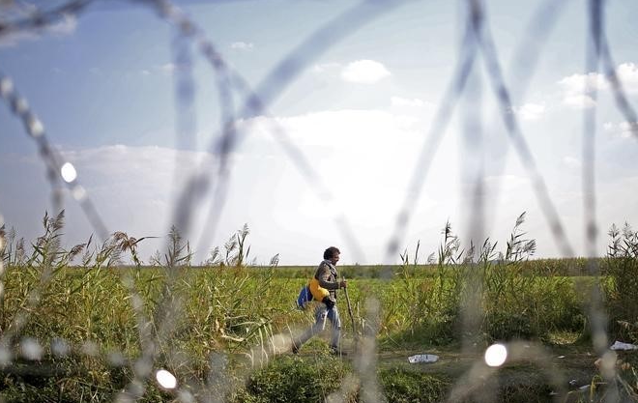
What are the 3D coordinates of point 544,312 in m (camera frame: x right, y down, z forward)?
(2.62, 1.29, 7.44)

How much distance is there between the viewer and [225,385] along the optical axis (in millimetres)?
4778

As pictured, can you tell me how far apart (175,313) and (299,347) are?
9.50 feet

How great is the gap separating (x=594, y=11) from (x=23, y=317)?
500cm

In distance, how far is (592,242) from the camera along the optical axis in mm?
1028

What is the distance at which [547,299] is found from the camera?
755cm

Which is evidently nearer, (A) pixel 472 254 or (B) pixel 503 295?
(A) pixel 472 254

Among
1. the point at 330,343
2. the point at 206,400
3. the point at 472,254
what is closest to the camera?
the point at 472,254

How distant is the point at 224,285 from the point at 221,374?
831 mm

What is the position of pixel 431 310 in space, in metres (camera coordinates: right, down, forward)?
(1.30, 1.26, 7.40)

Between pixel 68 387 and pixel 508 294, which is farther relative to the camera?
pixel 508 294

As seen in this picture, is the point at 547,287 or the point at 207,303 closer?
the point at 207,303

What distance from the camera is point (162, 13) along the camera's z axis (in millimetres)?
1089

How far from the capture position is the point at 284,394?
498 cm

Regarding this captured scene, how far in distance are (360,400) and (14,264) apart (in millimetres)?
3224

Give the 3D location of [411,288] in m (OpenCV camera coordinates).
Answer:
(1.13, 1.07, 7.83)

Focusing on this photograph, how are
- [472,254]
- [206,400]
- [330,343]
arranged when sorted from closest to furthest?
[472,254] → [206,400] → [330,343]

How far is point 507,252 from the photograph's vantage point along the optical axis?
7.20 meters

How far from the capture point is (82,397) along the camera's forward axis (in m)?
4.73

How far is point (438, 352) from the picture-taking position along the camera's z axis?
21.7ft

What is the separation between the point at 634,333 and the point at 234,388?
3.03 meters

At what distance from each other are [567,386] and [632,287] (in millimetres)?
1755

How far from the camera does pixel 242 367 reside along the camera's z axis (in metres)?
4.99
